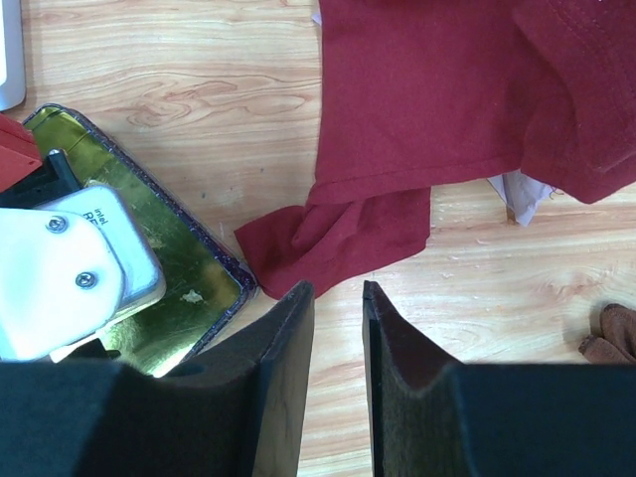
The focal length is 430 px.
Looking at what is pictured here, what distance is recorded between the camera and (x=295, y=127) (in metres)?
0.321

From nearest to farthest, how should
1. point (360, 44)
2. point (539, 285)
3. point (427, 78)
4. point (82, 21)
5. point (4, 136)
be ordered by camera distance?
point (4, 136)
point (427, 78)
point (360, 44)
point (539, 285)
point (82, 21)

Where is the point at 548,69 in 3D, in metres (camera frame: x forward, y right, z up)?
(0.185, 0.105, 0.077)

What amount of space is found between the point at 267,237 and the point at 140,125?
12.6cm

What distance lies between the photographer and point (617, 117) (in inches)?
5.54

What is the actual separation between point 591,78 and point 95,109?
32.0 centimetres

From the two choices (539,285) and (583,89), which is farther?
(539,285)

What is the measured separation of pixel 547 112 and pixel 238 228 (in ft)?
0.698

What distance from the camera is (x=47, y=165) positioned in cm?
14.1

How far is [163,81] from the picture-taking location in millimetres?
328

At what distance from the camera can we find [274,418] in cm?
8.1

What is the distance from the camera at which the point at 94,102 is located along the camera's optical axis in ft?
1.075

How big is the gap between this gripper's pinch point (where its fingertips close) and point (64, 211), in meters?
0.090

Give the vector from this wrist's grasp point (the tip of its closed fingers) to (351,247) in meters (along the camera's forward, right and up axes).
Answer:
(0.145, 0.016, 0.012)

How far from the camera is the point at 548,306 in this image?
301 millimetres

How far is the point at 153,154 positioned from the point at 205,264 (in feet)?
0.299

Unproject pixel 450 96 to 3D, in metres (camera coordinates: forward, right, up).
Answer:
(0.242, 0.077, 0.082)

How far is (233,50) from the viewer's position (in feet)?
1.076

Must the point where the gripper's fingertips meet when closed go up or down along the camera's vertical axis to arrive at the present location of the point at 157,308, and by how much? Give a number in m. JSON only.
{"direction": "down", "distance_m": 0.030}

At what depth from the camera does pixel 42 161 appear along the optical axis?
132mm

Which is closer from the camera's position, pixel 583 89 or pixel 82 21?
pixel 583 89

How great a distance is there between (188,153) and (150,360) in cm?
14.8

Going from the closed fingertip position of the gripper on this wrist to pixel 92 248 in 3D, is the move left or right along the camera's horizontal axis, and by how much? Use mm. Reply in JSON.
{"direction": "left", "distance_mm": 75}

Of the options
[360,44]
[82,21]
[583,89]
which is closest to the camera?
[583,89]

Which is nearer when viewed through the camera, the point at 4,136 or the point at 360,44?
the point at 4,136

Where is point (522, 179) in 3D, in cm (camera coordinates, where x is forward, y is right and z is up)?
(27.8, 13.9, 4.0)

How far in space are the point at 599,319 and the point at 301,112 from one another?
270mm
